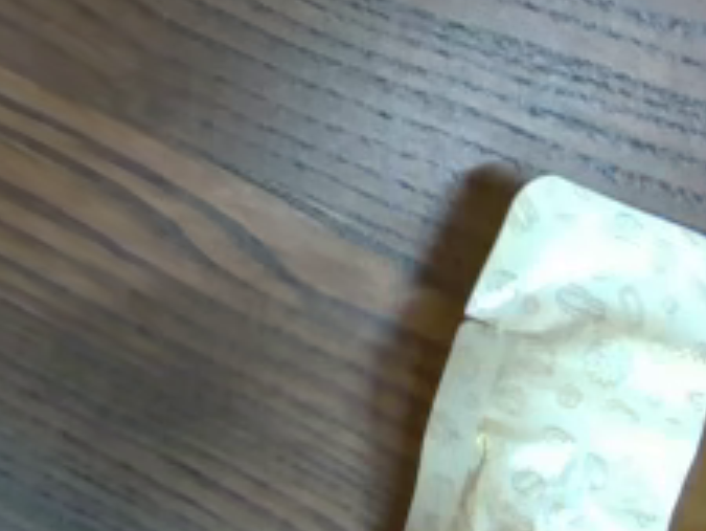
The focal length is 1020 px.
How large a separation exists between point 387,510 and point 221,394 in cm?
4.2

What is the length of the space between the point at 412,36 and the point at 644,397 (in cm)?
7.7

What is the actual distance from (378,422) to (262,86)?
7.0 cm

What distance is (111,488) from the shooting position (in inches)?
7.92

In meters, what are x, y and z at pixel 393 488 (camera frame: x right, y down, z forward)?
(0.008, 0.046, 0.210)

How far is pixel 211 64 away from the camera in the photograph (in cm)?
19.3

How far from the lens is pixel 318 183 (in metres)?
0.199

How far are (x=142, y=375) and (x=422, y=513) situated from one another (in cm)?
6.0

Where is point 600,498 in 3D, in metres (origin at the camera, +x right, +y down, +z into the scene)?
(0.041, 0.039, 0.179)

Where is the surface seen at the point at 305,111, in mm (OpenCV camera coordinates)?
(-10, -29, 197)

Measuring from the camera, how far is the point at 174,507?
20.4 cm

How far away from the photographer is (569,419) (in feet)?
0.592

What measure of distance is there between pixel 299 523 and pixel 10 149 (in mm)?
95

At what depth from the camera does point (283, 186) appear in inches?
7.81

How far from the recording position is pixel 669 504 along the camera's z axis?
0.182m

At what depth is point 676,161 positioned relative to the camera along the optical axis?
0.210 metres

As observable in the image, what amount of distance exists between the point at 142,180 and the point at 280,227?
0.092 feet

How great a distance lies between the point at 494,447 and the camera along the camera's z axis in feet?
0.593
